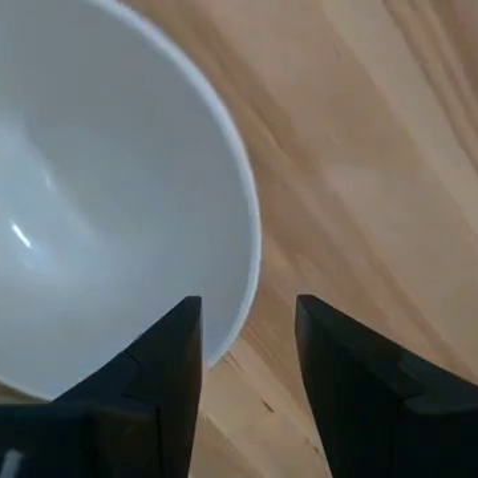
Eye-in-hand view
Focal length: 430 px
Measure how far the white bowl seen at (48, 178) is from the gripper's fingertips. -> 13.4 cm
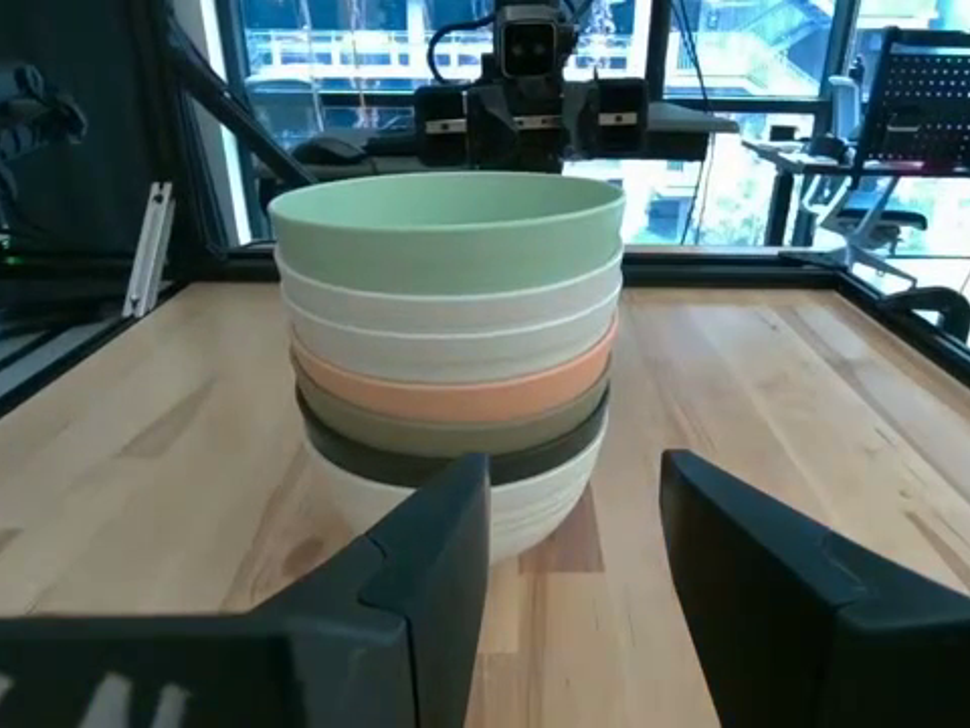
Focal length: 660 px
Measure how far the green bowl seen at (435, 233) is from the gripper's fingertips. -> 12.8 cm
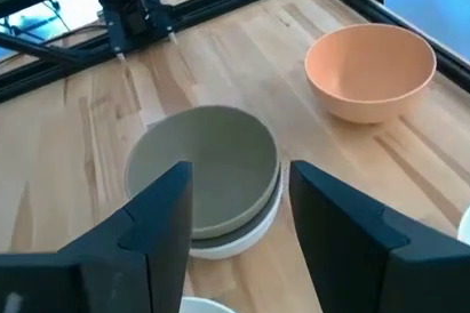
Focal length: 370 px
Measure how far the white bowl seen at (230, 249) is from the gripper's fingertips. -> 24.9 cm
